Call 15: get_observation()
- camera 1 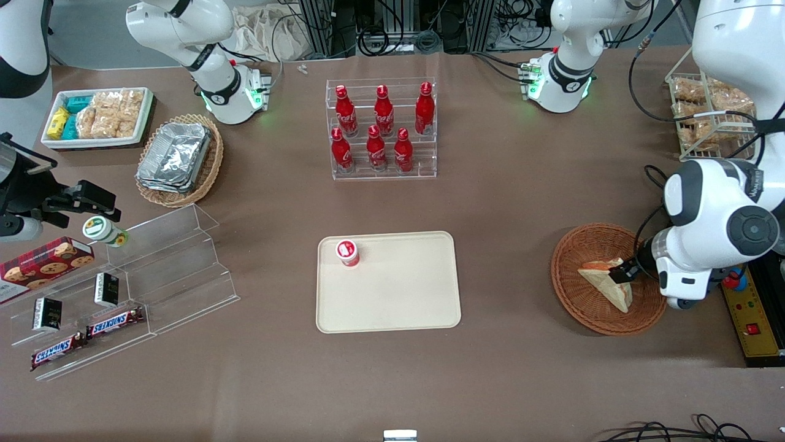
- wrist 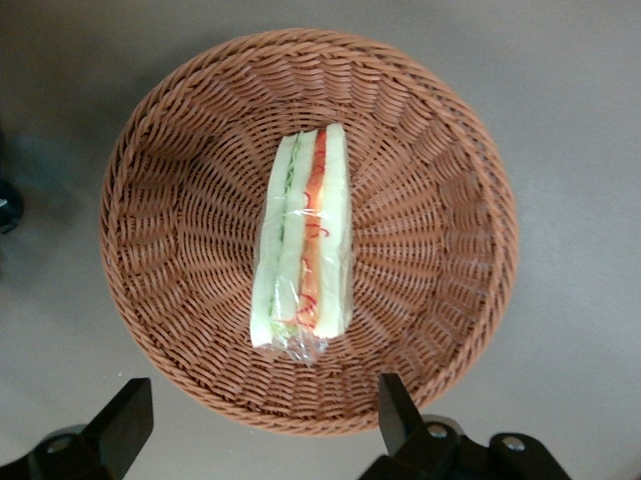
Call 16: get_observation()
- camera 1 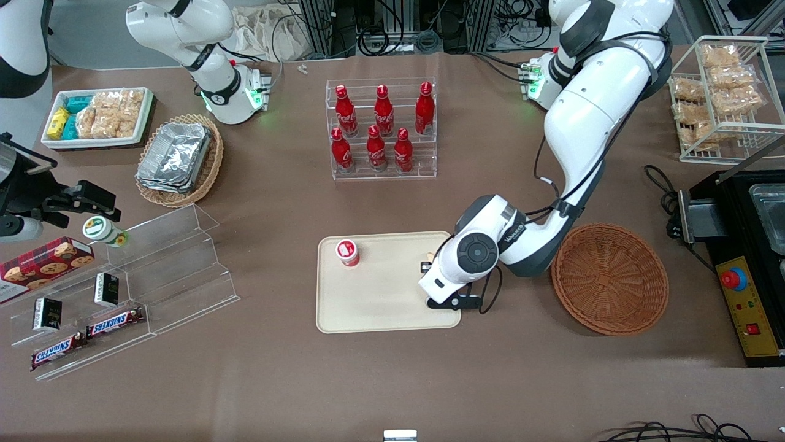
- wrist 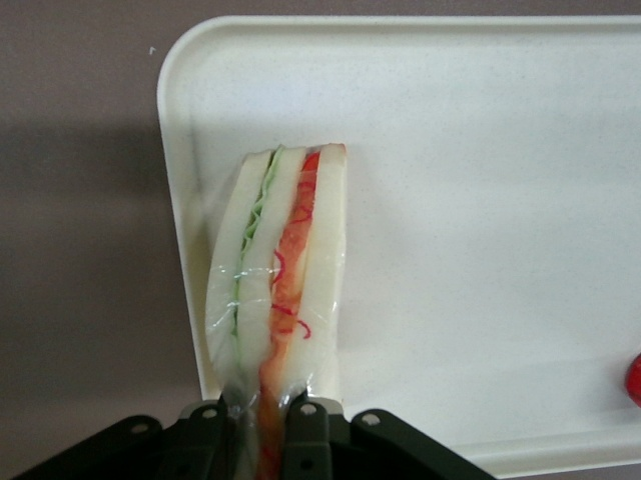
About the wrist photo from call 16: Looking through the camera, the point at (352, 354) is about 22.2 centimetres away.
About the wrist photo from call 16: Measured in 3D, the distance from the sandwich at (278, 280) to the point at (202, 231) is 8.0 centimetres.
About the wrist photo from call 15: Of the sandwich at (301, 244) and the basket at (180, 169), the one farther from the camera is the basket.
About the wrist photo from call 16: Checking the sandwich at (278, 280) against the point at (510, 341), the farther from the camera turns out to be the point at (510, 341).
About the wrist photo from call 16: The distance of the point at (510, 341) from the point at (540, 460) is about 10.3 centimetres.
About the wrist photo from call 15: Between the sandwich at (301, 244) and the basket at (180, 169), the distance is 13.9 centimetres.
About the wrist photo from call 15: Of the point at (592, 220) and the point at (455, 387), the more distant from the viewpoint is the point at (455, 387).
